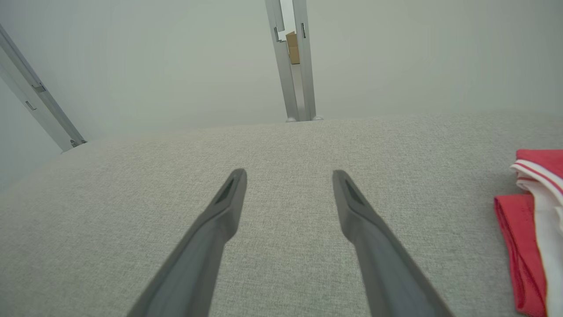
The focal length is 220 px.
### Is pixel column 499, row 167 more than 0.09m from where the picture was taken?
yes

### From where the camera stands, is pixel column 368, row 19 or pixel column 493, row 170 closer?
Pixel column 493, row 170 sits closer.

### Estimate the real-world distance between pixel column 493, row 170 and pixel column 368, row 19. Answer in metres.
approx 0.463m

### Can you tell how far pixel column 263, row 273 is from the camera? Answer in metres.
Pixel column 263, row 273 sits about 0.176m away.

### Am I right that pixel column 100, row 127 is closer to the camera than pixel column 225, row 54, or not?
no

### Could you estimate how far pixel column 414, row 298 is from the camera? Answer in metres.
Pixel column 414, row 298 sits about 0.054m away.

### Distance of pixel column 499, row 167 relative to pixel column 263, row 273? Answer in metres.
Estimated: 0.268m.

